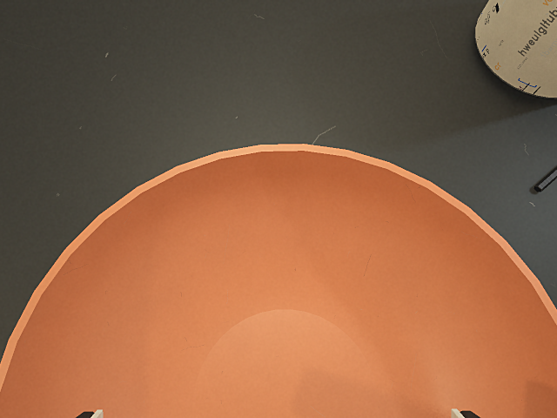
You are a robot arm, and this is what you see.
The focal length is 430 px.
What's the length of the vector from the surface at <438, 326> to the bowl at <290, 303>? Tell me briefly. roughly 0.062m
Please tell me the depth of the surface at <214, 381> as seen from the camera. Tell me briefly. Around 0.182m.
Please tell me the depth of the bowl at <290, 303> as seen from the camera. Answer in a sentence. The bowl at <290, 303> sits about 0.194m away.
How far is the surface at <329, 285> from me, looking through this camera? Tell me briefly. Roughly 0.196m.
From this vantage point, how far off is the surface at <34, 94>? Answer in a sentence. It's about 0.233m away.
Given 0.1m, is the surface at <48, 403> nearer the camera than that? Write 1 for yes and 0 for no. 0
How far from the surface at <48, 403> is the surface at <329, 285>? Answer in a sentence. I get 0.118m.
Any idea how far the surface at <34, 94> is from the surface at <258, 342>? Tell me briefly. Roughly 0.179m.
